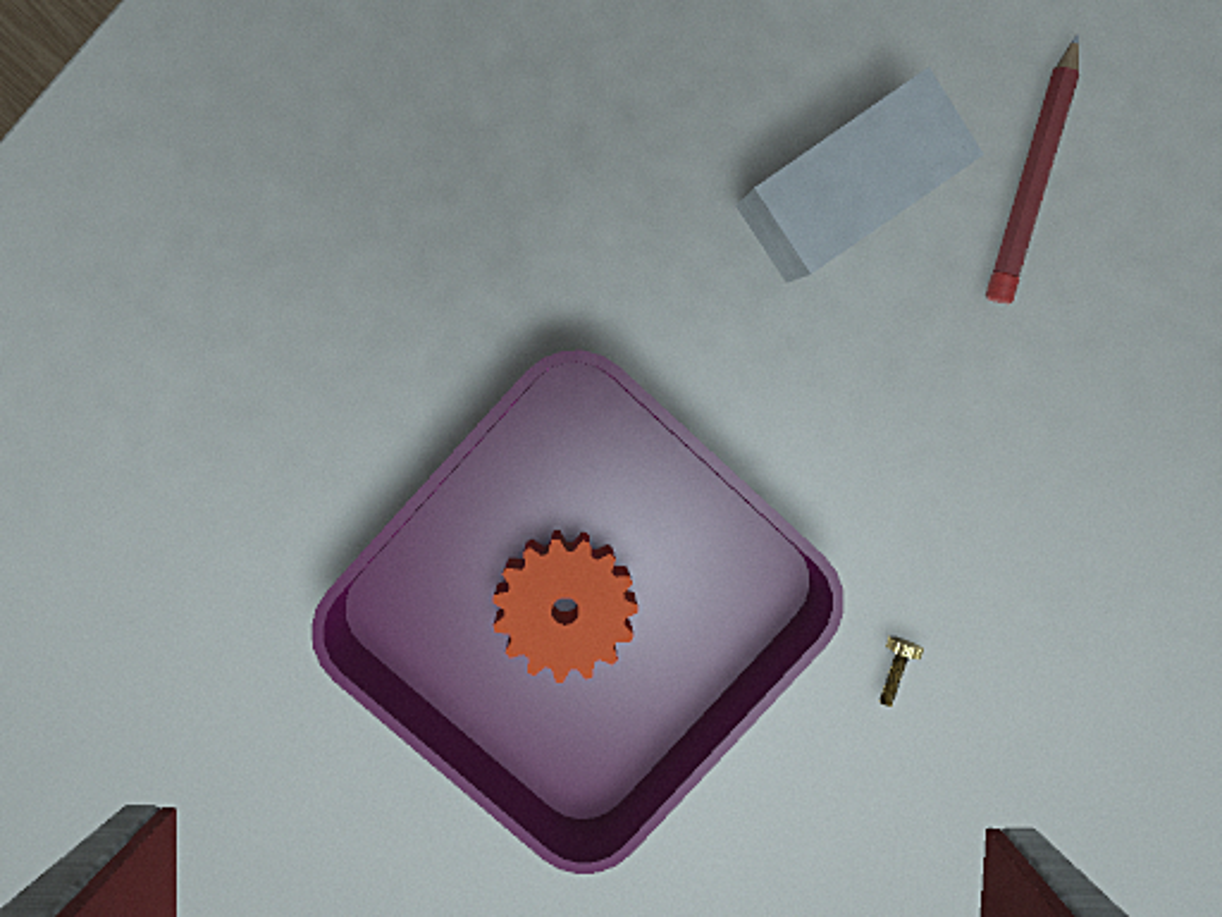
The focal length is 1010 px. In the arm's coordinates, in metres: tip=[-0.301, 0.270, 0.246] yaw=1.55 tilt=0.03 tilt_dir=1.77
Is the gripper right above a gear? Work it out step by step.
Gear: at (557, 626)
Going straight down, the gripper lands at: (572, 519)
Error right in the image ≈ -0.005 m
Error up in the image ≈ -0.038 m
Image right, in the arm's axes = (cos(yaw), sin(yaw)) = (cos(1.55), sin(1.55)) = (0.021, 1.000)
Image up, in the arm's axes = (-sin(yaw), cos(yaw)) = (-1.000, 0.021)
Move = error right · image right + error up · image up = -0.005 · (0.021, 1.000) + (-0.038) · (-1.000, 0.021) = (0.038, -0.006) m
Target = tip + move = (-0.301, 0.270) + (0.038, -0.006) = (-0.263, 0.264) m
Length of the move = √(0.038² + (-0.006)²) = 0.038 m
Lined up (within 0.02 m)? 0.038 ≥ 0.02, so no
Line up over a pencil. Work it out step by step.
Pencil: at (1034, 177)
Going straight down, the gripper lands at: (572, 519)
Error right in the image ≈ 0.174 m
Error up in the image ≈ 0.138 m
Image right, in the arm's axes = (cos(yaw), sin(yaw)) = (cos(1.55), sin(1.55)) = (0.021, 1.000)
Image up, in the arm's axes = (-sin(yaw), cos(yaw)) = (-1.000, 0.021)
Move = error right · image right + error up · image up = 0.174 · (0.021, 1.000) + 0.138 · (-1.000, 0.021) = (-0.134, 0.177) m
Target = tip + move = (-0.301, 0.270) + (-0.134, 0.177) = (-0.435, 0.447) m
Length of the move = √((-0.134)² + 0.177²) = 0.222 m
Lined up to begin with (within 0.02 m)? 0.222 ≥ 0.02, so no
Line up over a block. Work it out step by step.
Block: at (860, 177)
Going straight down, the gripper lands at: (572, 519)
Error right in the image ≈ 0.097 m
Error up in the image ≈ 0.130 m
Image right, in the arm's axes = (cos(yaw), sin(yaw)) = (cos(1.55), sin(1.55)) = (0.021, 1.000)
Image up, in the arm's axes = (-sin(yaw), cos(yaw)) = (-1.000, 0.021)
Move = error right · image right + error up · image up = 0.097 · (0.021, 1.000) + 0.130 · (-1.000, 0.021) = (-0.128, 0.100) m
Target = tip + move = (-0.301, 0.270) + (-0.128, 0.100) = (-0.429, 0.370) m
Length of the move = √((-0.128)² + 0.100²) = 0.162 m
Lined up to begin with (within 0.02 m)? 0.162 ≥ 0.02, so no
